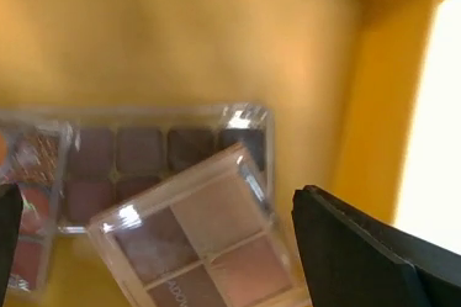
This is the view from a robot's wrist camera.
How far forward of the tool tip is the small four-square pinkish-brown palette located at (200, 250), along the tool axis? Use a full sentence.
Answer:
For the fingertips to be even with the small four-square pinkish-brown palette located at (200, 250), the arm must advance 8 mm.
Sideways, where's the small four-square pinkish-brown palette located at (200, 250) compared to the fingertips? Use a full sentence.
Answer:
The arm's lateral step to align the jaws with the small four-square pinkish-brown palette located at (200, 250) is 17 mm right.
